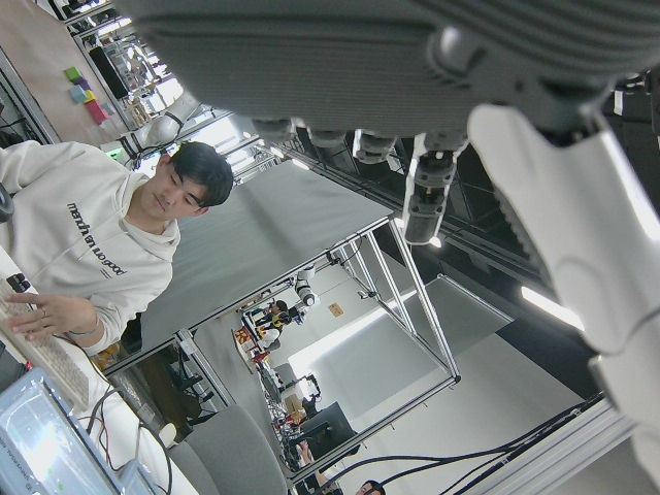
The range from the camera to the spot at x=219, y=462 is 1891 mm.
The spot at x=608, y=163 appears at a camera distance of 81 mm.
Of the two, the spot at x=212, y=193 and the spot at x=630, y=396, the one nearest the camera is the spot at x=630, y=396.
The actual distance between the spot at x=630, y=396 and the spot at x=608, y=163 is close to 58 mm.
